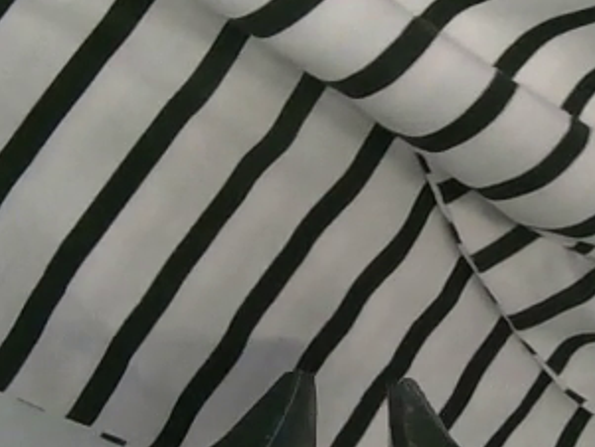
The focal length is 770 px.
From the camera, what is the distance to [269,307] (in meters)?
0.170

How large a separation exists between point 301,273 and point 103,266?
0.135 feet

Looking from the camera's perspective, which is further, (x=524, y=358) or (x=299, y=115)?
(x=524, y=358)

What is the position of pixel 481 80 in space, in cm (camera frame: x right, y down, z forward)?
(3.4, -2.7, 14.1)

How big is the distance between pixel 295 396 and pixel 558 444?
0.337ft

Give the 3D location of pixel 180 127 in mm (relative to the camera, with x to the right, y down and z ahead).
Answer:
(-23, -19, 159)

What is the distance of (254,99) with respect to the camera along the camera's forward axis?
162 millimetres

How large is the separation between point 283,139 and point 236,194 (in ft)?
0.050

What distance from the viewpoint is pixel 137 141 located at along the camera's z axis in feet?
0.517

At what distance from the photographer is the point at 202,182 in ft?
0.531

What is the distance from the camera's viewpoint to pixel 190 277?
0.164m

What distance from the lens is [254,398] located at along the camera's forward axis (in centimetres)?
17.2

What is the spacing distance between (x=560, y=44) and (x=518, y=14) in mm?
13

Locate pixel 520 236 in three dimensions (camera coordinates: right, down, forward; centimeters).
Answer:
(5.2, 0.3, 17.4)

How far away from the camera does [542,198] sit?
0.153 metres

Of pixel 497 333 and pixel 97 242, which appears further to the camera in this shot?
pixel 497 333

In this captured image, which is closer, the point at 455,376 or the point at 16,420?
the point at 16,420

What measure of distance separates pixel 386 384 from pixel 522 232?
0.048m

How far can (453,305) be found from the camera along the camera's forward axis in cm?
18.2

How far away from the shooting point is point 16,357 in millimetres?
157
